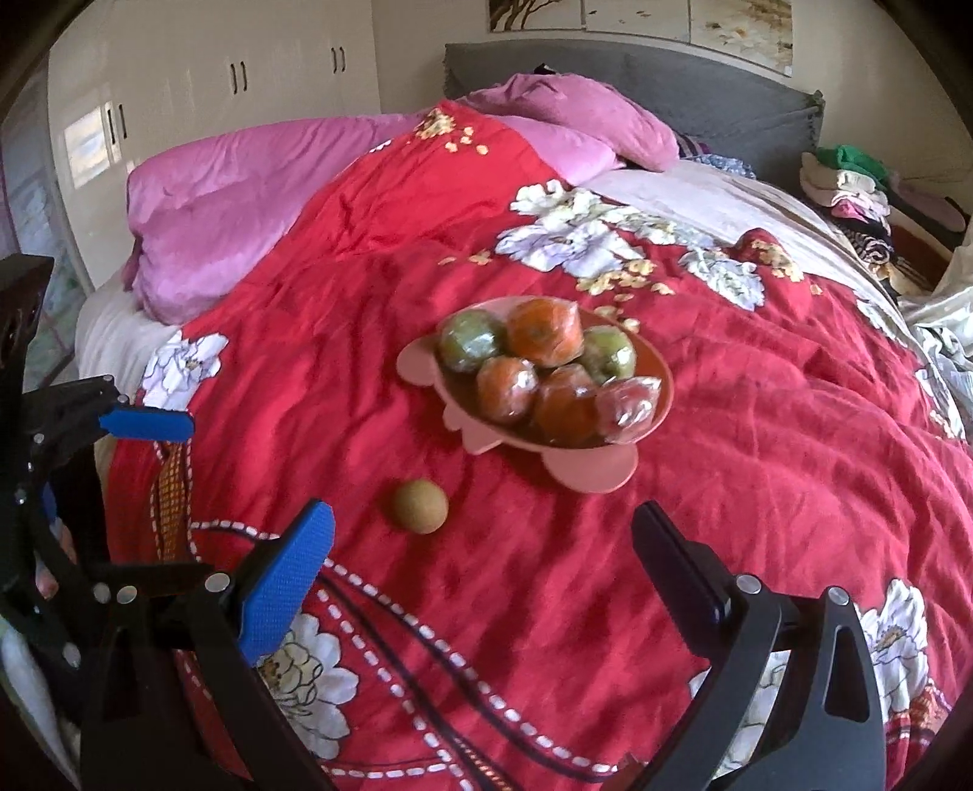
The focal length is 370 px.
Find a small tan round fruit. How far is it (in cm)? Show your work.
Location: (420, 506)
Edges: (393, 507), (448, 507)
Size in the image = 448 − 393 = 55 px
Real size ≈ 2.6 cm
Depth = focal length × real size ÷ size in the image = 370 × 2.6 ÷ 55 = 17.5 cm
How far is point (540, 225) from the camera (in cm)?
40.5
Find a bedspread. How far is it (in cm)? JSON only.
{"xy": [502, 649], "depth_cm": 12.6}
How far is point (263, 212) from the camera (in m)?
0.34
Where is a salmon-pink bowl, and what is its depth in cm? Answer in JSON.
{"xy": [599, 468], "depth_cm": 16.8}
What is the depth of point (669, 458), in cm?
17.8
